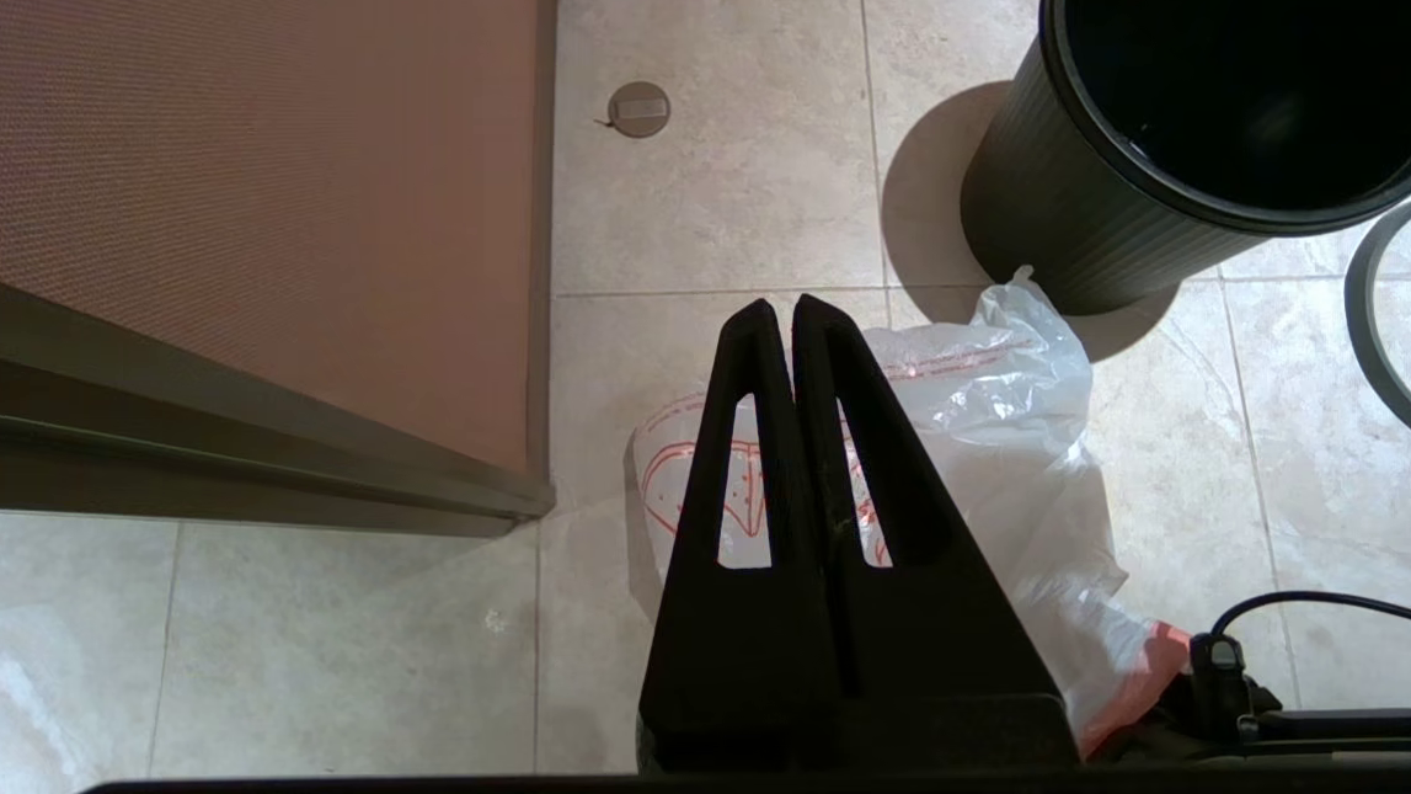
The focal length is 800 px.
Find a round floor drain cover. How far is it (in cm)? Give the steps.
Position in the image: (640, 102)
Edge pixels: (609, 109), (669, 109)
Size in pixels = 669 − 609 = 60 px
Real size ≈ 5.6 cm
Depth = focal length × real size ÷ size in pixels = 800 × 5.6 ÷ 60 = 74.7 cm
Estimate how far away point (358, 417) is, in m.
0.307
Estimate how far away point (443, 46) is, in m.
0.447
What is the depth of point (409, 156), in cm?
39.0
